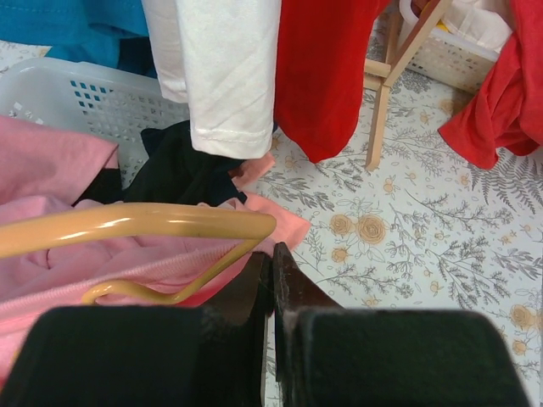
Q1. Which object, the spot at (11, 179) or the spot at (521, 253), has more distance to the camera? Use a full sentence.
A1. When the spot at (11, 179) and the spot at (521, 253) are compared by camera distance, the farther is the spot at (521, 253).

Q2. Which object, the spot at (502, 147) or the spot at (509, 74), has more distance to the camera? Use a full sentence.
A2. When the spot at (502, 147) and the spot at (509, 74) are compared by camera distance, the farther is the spot at (502, 147).

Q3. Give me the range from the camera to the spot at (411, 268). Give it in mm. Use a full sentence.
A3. Along the camera's viewing axis, the spot at (411, 268) is 425mm out.

